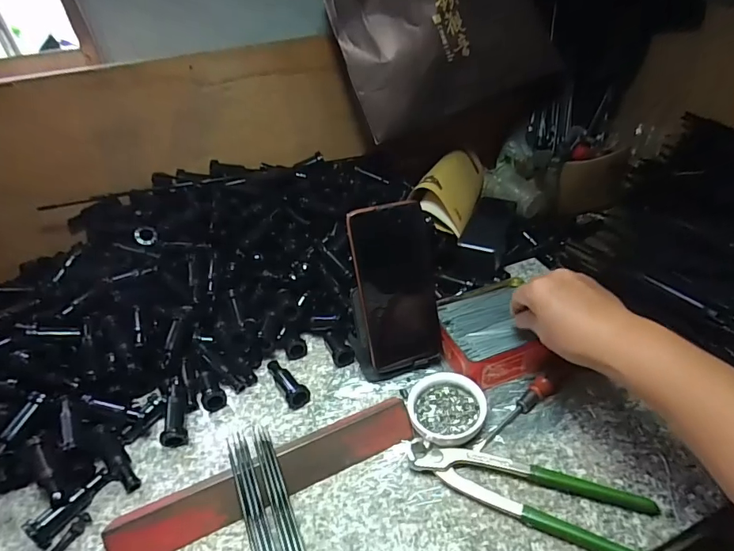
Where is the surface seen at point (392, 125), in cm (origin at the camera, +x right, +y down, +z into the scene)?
(3.6, -20.0, 60.5)

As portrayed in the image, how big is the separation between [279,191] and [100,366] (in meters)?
0.291

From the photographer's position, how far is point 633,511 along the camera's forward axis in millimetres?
358

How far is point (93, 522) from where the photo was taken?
0.403 m

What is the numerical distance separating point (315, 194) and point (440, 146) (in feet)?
0.811

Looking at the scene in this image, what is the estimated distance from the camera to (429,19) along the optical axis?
0.574m

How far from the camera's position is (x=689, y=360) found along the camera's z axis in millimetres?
303

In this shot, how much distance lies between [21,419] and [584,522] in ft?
1.654

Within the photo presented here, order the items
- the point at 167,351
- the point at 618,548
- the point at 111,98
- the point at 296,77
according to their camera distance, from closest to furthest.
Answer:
the point at 618,548, the point at 167,351, the point at 111,98, the point at 296,77

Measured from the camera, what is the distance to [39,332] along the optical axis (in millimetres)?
487

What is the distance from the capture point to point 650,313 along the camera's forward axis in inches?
22.28

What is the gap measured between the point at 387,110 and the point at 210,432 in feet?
1.423

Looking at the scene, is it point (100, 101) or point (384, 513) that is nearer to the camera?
point (384, 513)

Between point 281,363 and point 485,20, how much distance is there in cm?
57.1

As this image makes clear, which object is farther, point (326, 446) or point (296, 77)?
point (296, 77)

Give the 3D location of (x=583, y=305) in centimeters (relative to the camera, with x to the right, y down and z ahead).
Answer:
(17.2, 2.4, 34.9)

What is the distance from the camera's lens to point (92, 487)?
1.377 ft

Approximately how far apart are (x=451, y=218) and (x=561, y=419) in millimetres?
289

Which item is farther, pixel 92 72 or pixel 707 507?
pixel 92 72

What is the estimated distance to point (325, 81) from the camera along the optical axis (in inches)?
26.18

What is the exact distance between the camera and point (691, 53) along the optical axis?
65.6 centimetres

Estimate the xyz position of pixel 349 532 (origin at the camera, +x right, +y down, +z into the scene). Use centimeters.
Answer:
(-1.4, 20.8, 37.2)

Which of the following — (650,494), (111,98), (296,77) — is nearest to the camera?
(650,494)
